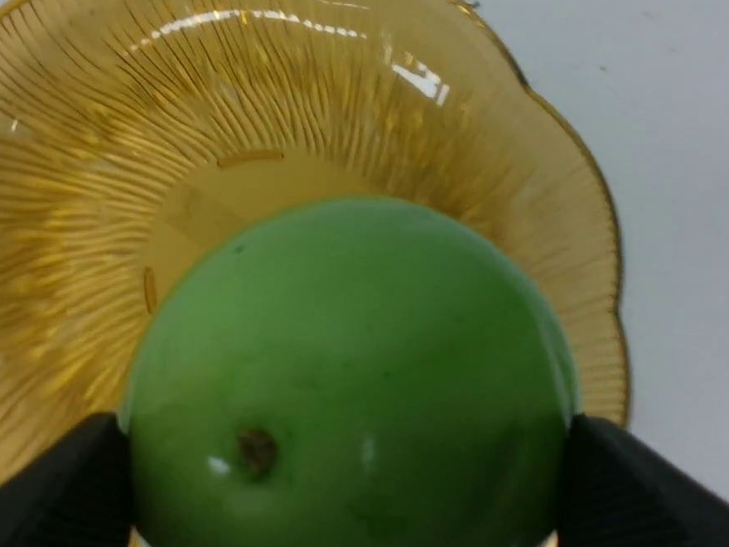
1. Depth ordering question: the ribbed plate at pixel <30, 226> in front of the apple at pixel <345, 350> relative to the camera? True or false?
False
